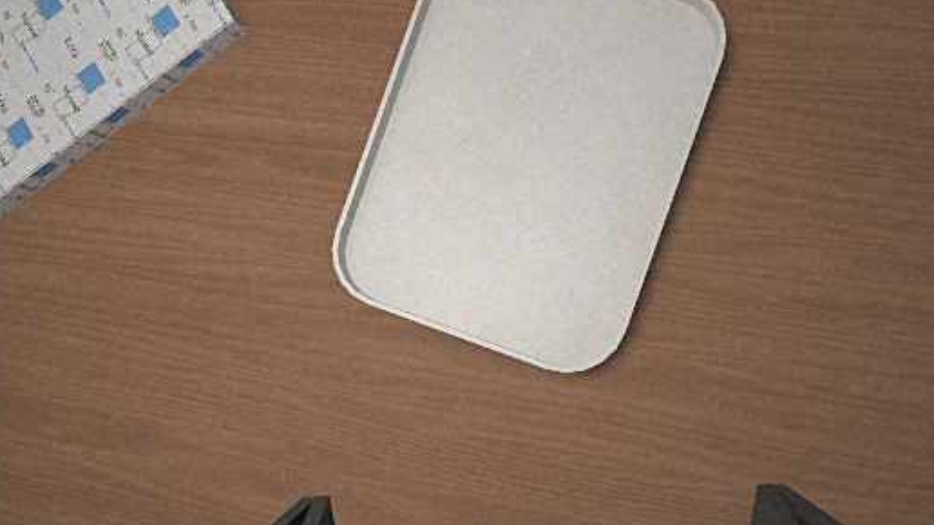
How far away along the pointing direction is the tray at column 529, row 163 from the gripper fingertips? Use cm.
=> About 30.7 cm.
What's the forward offset of the surface at column 486, row 124 from the fingertips along the tool axis? Use cm.
=> About 32.2 cm.
What is the two-direction offset between the gripper axis and the surface at column 486, row 124? Use cm.
=> Left: 1.5 cm, up: 1.4 cm.
does the gripper's pointing line pass within 3 cm of the tray
(Y/N)
=> Y.
Estimate how much forward motion is left before the fingertips come level with the surface at column 886, row 484. Use cm.
=> About 19.7 cm.
how far do I still have to push forward to be even with the surface at column 484, row 382
Use cm.
=> About 25.3 cm.
How should I move, left or right, to get my gripper in line with the surface at column 886, row 484?
=> Right.
